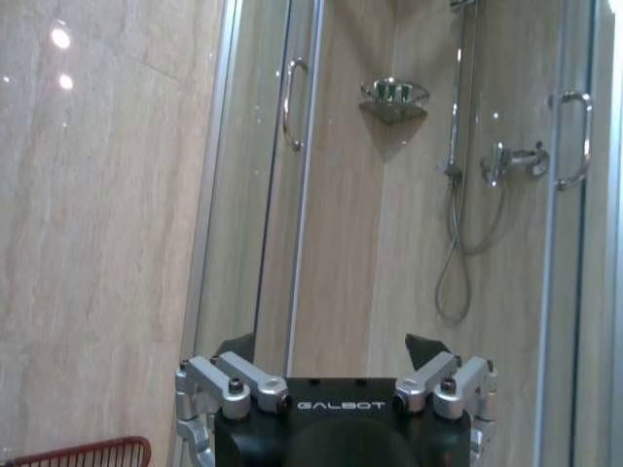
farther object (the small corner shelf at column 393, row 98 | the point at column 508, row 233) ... small corner shelf at column 393, row 98
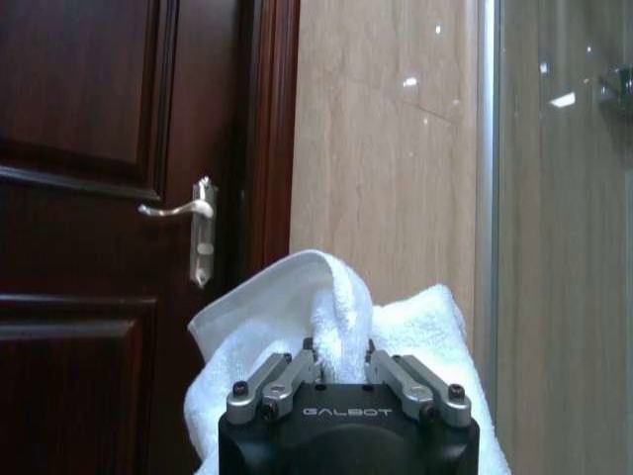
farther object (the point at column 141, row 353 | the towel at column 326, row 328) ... point at column 141, row 353
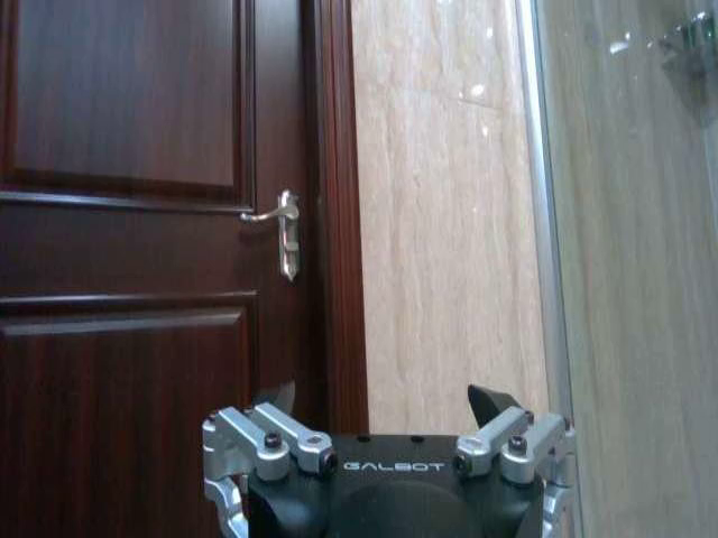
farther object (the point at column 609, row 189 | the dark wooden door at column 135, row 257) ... point at column 609, row 189
